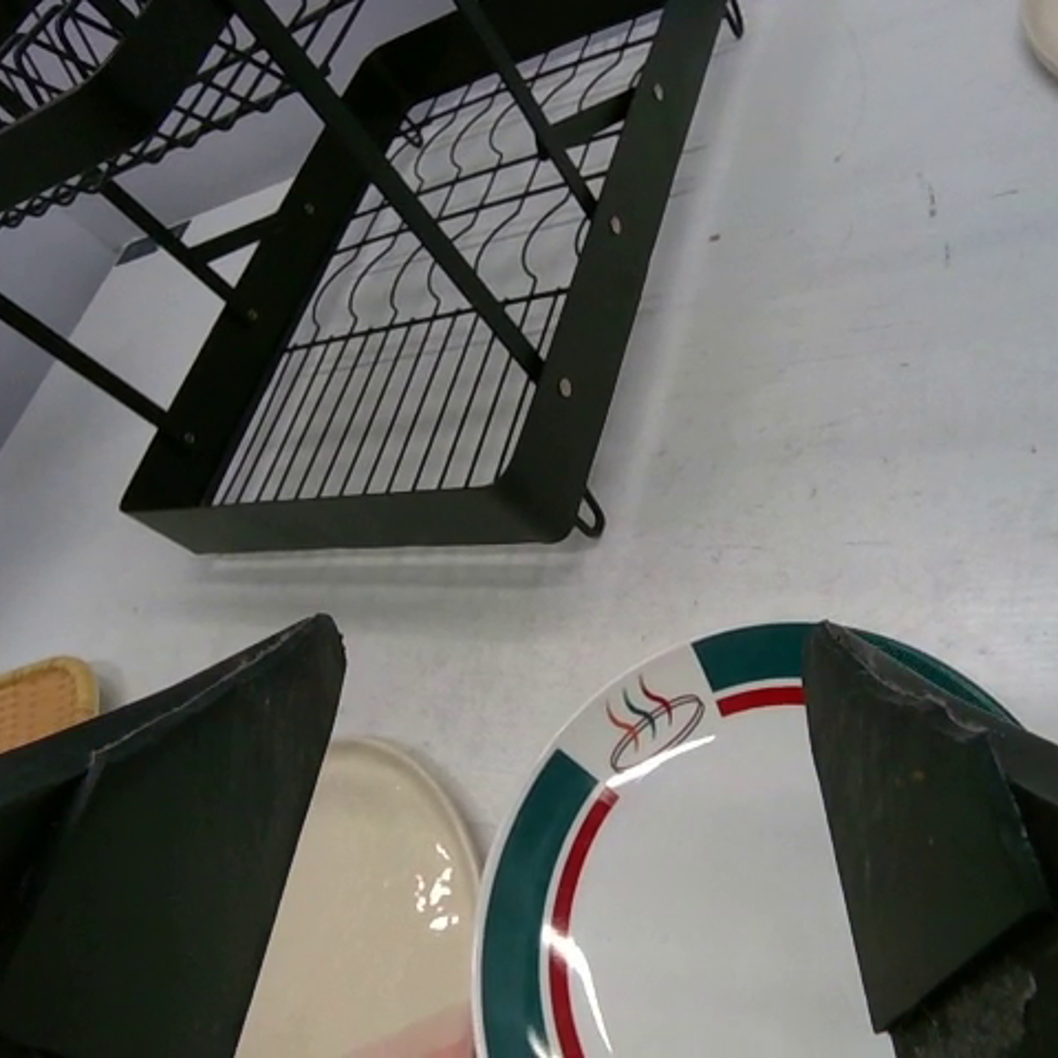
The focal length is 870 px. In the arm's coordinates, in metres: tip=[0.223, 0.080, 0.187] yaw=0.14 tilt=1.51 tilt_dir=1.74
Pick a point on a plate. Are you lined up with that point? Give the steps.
Plate: at (662, 915)
Where the gripper would land if lowered vertically: (842, 870)
Error right in the image ≈ -0.063 m
Error up in the image ≈ -0.008 m
Image right, in the arm's axes = (cos(yaw), sin(yaw)) = (cos(0.14), sin(0.14)) = (0.990, 0.140)
Image up, in the arm's axes = (-sin(yaw), cos(yaw)) = (-0.140, 0.990)
Move = error right × image right + error up × image up = -0.063 × (0.990, 0.140) + (-0.008) × (-0.140, 0.990) = (-0.061, -0.017) m
Target = tip + move = (0.223, 0.080) + (-0.061, -0.017) = (0.162, 0.063) m
Length of the move = √((-0.061)² + (-0.017)²) = 0.063 m
Lined up (within 0.02 m)? 0.063 ≥ 0.02, so no
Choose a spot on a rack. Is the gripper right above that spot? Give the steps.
Rack: at (402, 375)
Where the gripper would land if lowered vertically: (842, 870)
Error right in the image ≈ -0.220 m
Error up in the image ≈ 0.312 m
Image right, in the arm's axes = (cos(yaw), sin(yaw)) = (cos(0.14), sin(0.14)) = (0.990, 0.140)
Image up, in the arm's axes = (-sin(yaw), cos(yaw)) = (-0.140, 0.990)
Move = error right × image right + error up × image up = -0.220 × (0.990, 0.140) + 0.312 × (-0.140, 0.990) = (-0.261, 0.278) m
Target = tip + move = (0.223, 0.080) + (-0.261, 0.278) = (-0.038, 0.358) m
Length of the move = √((-0.261)² + 0.278²) = 0.381 m
Lined up (within 0.02 m)? 0.381 ≥ 0.02, so no
